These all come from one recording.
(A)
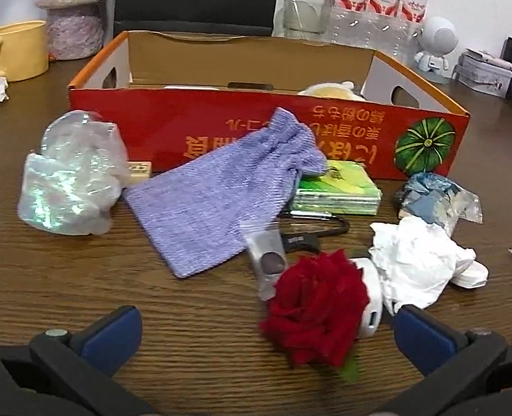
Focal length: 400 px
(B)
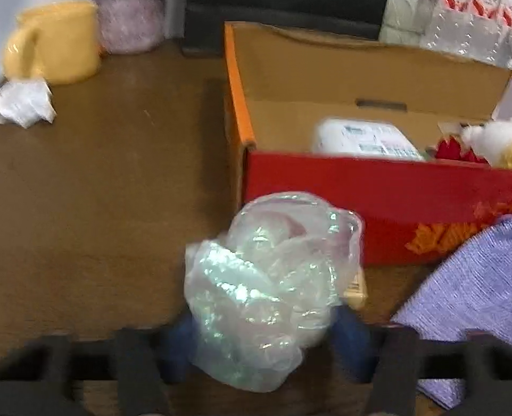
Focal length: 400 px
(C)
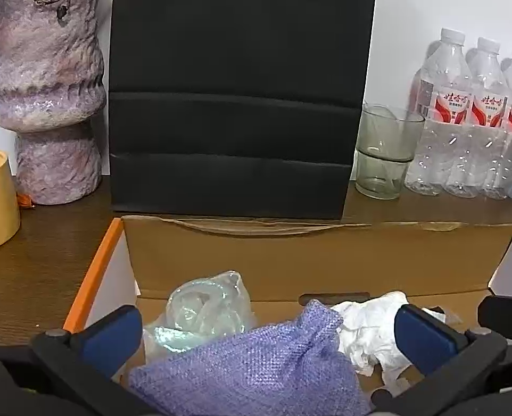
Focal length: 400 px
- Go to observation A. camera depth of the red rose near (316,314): 16.7 centimetres
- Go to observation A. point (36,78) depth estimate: 49.8 centimetres
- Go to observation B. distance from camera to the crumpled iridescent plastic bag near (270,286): 12.8 centimetres
